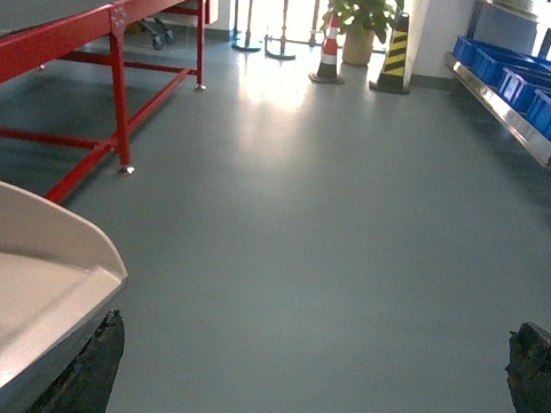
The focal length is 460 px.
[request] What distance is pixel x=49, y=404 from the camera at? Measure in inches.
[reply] about 2.9 in
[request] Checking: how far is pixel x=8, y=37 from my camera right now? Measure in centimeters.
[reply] about 123.3 cm
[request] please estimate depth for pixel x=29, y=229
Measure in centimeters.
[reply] about 29.9 cm
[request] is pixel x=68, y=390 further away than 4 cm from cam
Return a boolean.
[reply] true
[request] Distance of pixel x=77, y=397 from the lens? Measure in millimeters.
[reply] about 80 mm
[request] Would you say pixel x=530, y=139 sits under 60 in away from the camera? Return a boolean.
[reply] false
